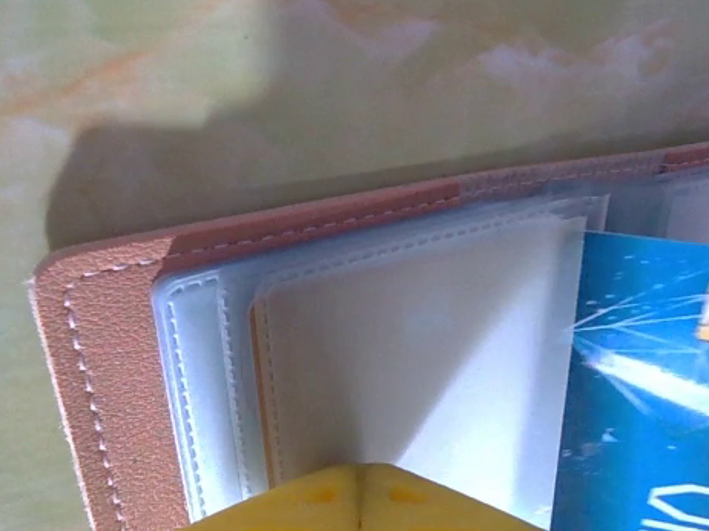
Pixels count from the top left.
### Now determine: the point at [3, 339] or the point at [588, 155], which is farther from the camera?
The point at [588, 155].

### What's the distance from my viewpoint to the point at [20, 493]? Measure in meters.
~0.079 m.

### the point at [682, 316] further than 0.07 m from cam
Yes.

### How far from the camera would you say the point at [511, 48] is? Measure in meters.
~0.089 m.

